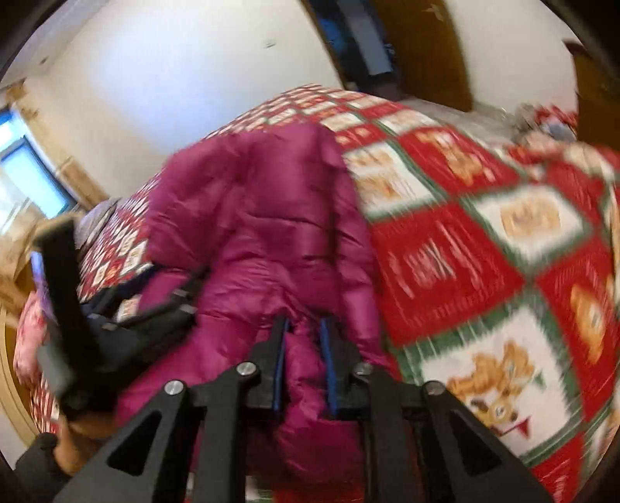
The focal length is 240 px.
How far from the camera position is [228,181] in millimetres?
171

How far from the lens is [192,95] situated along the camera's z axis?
129.4cm

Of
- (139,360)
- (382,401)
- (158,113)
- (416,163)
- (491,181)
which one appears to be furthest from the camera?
(158,113)

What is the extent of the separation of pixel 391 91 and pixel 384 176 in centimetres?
287.6

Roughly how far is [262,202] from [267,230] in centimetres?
2.1

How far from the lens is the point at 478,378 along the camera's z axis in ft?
0.289

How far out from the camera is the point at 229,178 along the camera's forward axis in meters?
0.171

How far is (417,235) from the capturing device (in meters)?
0.156

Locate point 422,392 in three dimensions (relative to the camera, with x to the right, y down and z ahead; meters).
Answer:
(0.041, 0.044, 0.066)

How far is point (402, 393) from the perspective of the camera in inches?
2.68

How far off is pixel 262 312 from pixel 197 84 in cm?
190.5

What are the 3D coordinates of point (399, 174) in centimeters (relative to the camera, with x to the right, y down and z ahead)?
(9.1, -8.6, 20.3)

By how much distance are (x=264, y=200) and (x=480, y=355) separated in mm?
163

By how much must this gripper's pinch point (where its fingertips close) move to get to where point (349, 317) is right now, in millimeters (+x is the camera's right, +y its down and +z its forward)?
(23, -9, -7)

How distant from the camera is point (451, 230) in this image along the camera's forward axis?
0.479ft

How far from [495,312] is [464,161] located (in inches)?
6.17

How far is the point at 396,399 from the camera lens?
0.061 meters

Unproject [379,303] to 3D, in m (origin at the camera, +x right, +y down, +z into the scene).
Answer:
(0.046, 0.023, 0.139)

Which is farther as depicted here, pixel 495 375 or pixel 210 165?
pixel 210 165

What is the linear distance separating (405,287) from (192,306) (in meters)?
0.141

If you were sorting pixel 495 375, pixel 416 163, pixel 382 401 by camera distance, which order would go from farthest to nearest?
pixel 416 163 → pixel 495 375 → pixel 382 401

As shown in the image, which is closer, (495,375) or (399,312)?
(495,375)

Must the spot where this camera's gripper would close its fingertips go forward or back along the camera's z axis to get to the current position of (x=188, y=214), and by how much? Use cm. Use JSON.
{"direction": "forward", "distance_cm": 4.0}

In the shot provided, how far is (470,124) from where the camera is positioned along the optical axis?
1223mm

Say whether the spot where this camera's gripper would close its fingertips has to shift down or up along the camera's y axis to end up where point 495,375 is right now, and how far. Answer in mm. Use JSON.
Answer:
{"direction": "down", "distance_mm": 21}

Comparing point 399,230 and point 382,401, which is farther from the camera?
point 399,230

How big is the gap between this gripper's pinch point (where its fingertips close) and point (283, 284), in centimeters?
2.9
